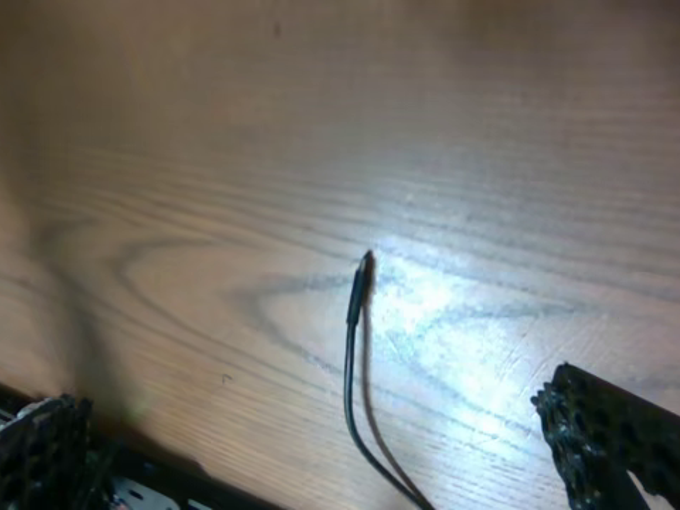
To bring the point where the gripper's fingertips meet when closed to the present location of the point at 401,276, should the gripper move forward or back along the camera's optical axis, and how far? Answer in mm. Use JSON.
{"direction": "forward", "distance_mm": 147}

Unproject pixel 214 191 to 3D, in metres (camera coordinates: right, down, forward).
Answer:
(-0.075, -0.038, 0.267)

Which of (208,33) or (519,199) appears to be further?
(208,33)

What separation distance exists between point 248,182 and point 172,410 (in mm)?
201

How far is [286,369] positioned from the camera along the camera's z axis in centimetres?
28.9

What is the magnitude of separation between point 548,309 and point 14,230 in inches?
15.21

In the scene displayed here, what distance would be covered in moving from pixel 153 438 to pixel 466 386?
0.26 metres

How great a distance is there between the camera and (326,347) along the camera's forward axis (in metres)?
0.27

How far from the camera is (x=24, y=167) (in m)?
0.32

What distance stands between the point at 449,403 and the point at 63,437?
20.8cm

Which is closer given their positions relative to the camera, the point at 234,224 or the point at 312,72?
the point at 312,72

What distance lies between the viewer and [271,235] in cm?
26.2

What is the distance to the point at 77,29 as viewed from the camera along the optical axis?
26.6cm

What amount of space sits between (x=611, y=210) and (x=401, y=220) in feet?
0.29

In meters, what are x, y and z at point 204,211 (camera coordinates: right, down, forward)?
(-0.083, -0.026, 0.274)

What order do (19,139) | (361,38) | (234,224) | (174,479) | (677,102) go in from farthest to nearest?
1. (174,479)
2. (19,139)
3. (234,224)
4. (361,38)
5. (677,102)

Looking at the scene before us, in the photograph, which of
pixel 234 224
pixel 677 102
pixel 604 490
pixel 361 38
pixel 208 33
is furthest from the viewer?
pixel 234 224

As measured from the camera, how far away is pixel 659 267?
0.20m

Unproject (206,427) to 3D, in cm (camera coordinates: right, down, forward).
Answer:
(-10.1, 12.9, 33.7)

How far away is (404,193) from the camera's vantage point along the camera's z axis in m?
0.23

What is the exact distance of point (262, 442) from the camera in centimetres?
31.9

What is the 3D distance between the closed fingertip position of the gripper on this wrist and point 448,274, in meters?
0.15

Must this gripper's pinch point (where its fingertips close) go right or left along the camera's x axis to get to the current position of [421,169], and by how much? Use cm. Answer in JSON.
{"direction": "right", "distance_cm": 4.7}

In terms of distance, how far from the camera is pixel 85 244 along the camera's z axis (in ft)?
1.06

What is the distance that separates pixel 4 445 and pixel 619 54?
22.1 centimetres

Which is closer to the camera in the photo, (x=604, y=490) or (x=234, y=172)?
(x=604, y=490)

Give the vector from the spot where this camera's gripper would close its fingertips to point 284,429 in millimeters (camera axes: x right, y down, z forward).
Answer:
(-29, 83, 213)
